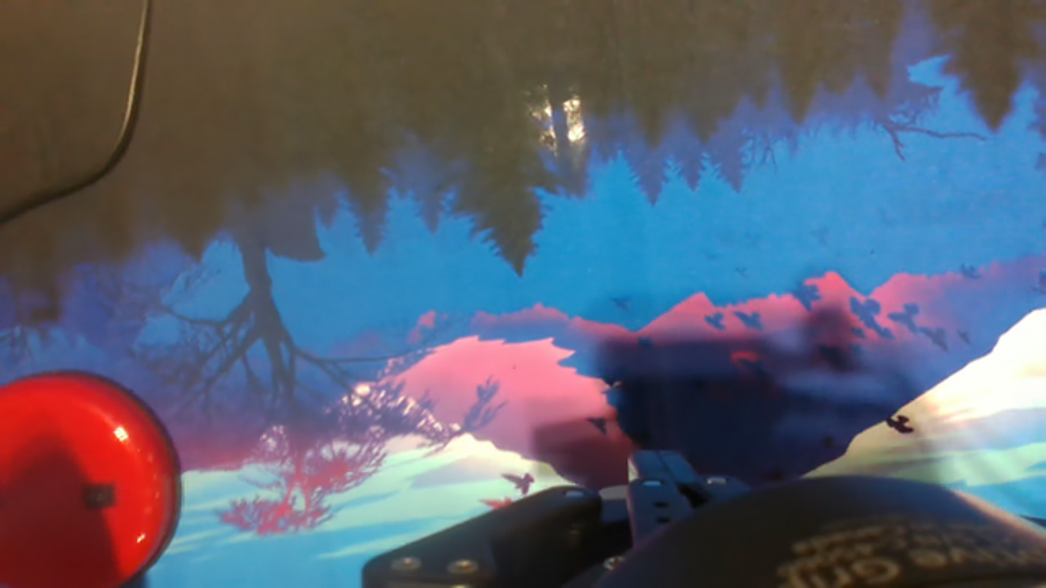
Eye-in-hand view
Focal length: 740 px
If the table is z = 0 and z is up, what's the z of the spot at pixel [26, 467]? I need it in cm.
2.6

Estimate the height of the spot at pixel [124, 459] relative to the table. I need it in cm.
2.4

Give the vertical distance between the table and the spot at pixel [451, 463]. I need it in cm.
0.0

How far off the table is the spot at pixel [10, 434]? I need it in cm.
2.5

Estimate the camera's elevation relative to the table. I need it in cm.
43.9

